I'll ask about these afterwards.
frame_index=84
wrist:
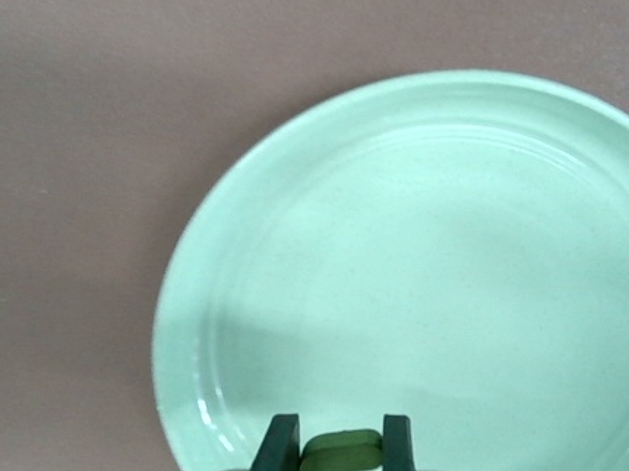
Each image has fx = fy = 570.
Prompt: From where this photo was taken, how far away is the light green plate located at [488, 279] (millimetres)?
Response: 197 mm

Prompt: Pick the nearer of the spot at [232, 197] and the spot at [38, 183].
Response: The spot at [232, 197]

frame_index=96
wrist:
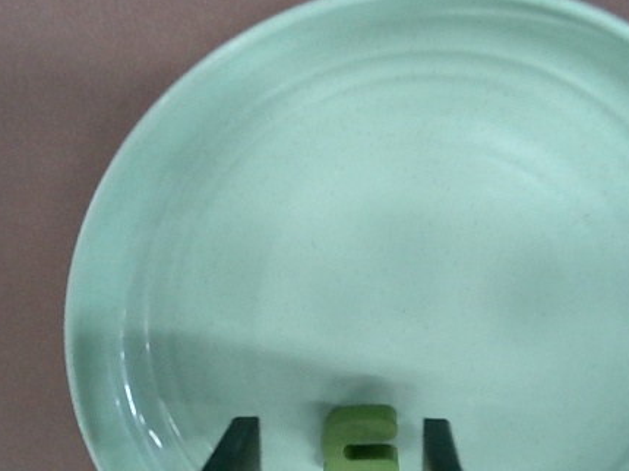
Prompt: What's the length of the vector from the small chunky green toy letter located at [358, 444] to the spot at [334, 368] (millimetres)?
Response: 24 mm

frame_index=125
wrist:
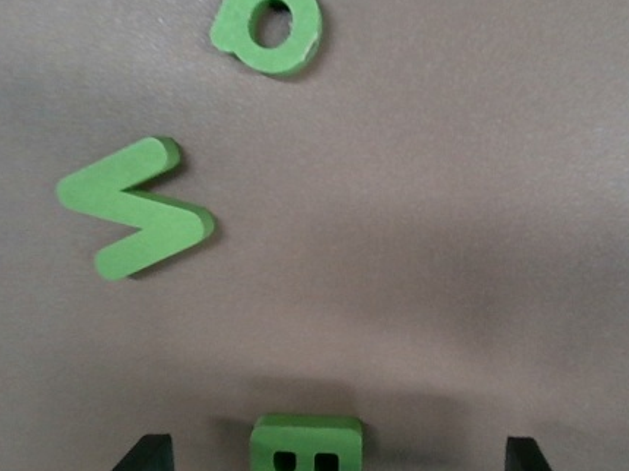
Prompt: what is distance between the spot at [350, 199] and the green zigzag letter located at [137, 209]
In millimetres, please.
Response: 56 mm

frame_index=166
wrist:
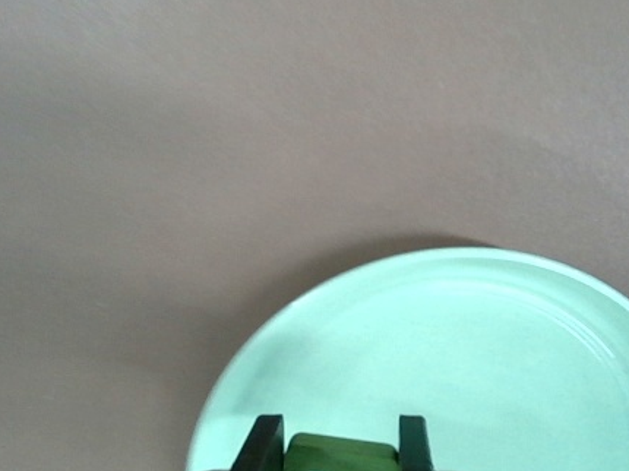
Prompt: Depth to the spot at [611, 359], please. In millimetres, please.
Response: 208 mm

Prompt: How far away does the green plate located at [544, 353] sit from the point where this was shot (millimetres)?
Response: 213 mm

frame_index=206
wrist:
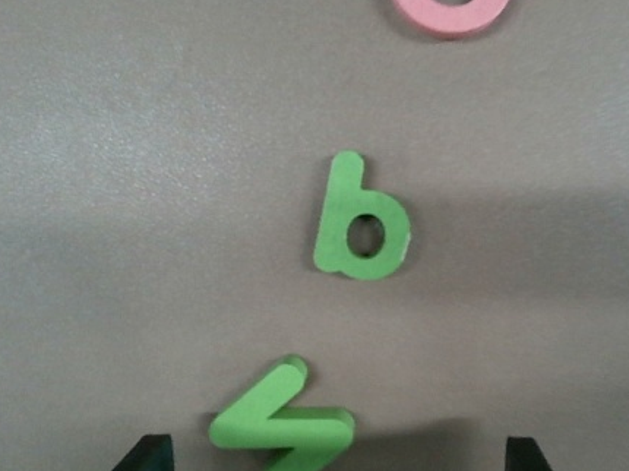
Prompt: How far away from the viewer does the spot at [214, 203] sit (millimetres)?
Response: 163 mm

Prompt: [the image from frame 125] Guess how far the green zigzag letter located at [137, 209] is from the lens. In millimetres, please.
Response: 152 mm

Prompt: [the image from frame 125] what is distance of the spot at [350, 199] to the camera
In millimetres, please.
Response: 153 mm

